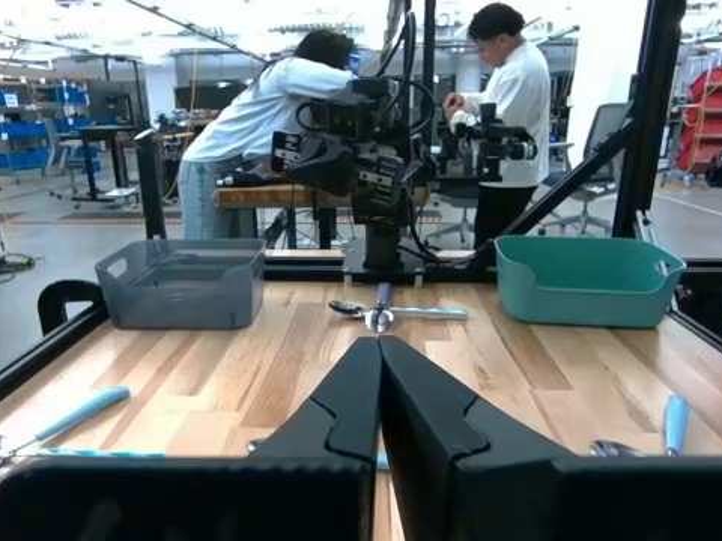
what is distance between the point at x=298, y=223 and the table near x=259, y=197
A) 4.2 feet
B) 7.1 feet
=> A
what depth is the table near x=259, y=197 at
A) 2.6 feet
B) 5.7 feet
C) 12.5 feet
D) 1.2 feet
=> B
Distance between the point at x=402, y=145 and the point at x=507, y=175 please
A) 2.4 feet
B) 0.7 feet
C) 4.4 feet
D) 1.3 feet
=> C
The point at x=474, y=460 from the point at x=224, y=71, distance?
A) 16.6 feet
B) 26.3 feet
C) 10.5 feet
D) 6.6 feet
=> A
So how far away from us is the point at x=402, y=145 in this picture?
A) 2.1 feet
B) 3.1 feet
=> A
